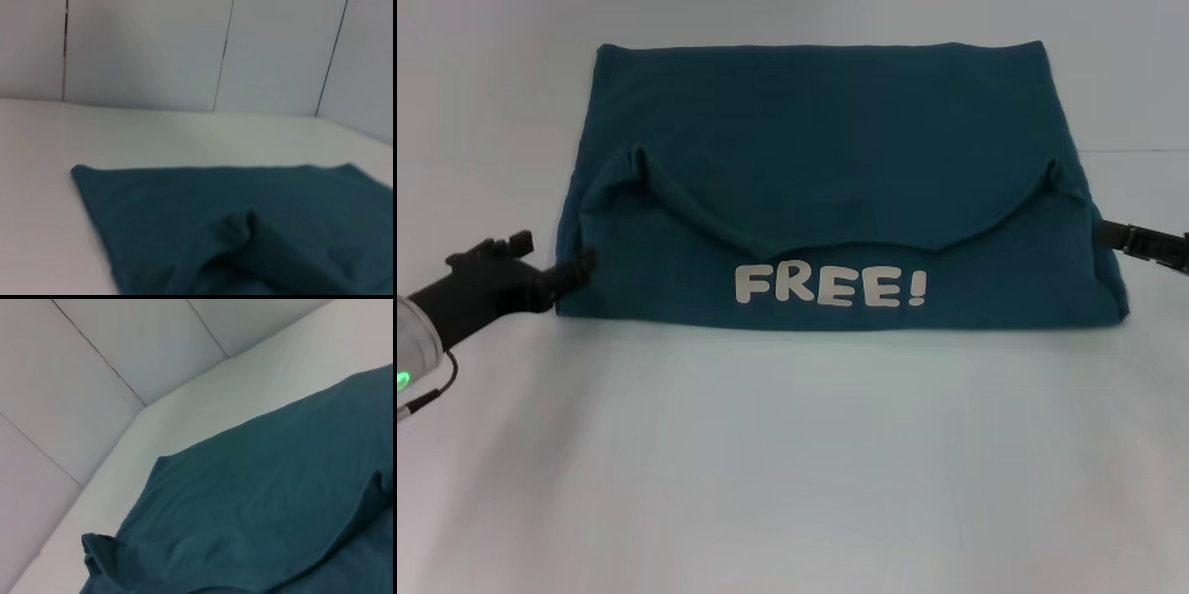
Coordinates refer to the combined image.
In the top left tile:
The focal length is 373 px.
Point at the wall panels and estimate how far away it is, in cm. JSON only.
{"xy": [147, 50], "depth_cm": 89.7}
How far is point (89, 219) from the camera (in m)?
0.414
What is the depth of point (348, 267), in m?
0.397
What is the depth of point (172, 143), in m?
0.716
